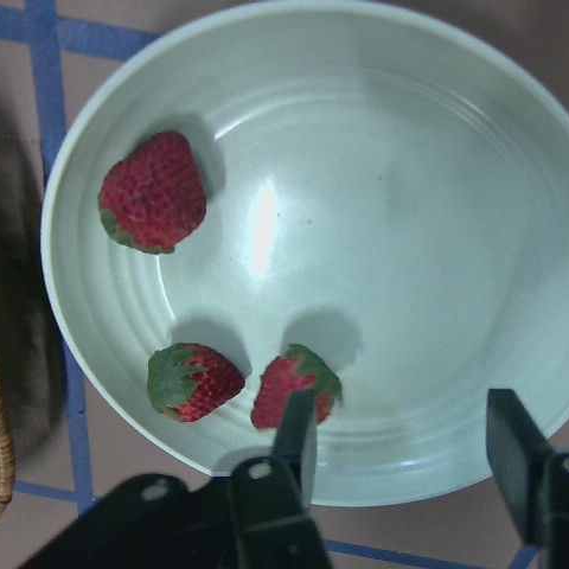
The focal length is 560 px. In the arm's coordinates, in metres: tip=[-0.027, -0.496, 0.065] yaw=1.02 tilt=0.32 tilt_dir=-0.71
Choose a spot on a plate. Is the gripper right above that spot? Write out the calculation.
Plate: at (413, 222)
Where the gripper would land: (404, 307)
Error right in the picture ~ 0.003 m
Error up in the picture ~ 0.036 m
Picture right, in the arm's axes = (cos(yaw), sin(yaw)) = (cos(1.02), sin(1.02)) = (0.523, 0.852)
Picture up, in the arm's axes = (-sin(yaw), cos(yaw)) = (-0.852, 0.523)
Move = error right * picture right + error up * picture up = 0.003 * (0.523, 0.852) + 0.036 * (-0.852, 0.523) = (-0.029, 0.021) m
Target = tip + move = (-0.027, -0.496) + (-0.029, 0.021) = (-0.056, -0.475) m
Length of the move = sqrt((-0.029)**2 + 0.021**2) = 0.036 m
Lined up (within 0.02 m)? 0.036 >= 0.02, so no
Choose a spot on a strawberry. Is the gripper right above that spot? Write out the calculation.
Strawberry: at (152, 198)
Where the gripper would land: (404, 307)
Error right in the picture ~ -0.077 m
Error up in the picture ~ 0.054 m
Picture right, in the arm's axes = (cos(yaw), sin(yaw)) = (cos(1.02), sin(1.02)) = (0.523, 0.852)
Picture up, in the arm's axes = (-sin(yaw), cos(yaw)) = (-0.852, 0.523)
Move = error right * picture right + error up * picture up = -0.077 * (0.523, 0.852) + 0.054 * (-0.852, 0.523) = (-0.086, -0.037) m
Target = tip + move = (-0.027, -0.496) + (-0.086, -0.037) = (-0.113, -0.533) m
Length of the move = sqrt((-0.086)**2 + (-0.037)**2) = 0.094 m
Lined up (within 0.02 m)? 0.094 >= 0.02, so no
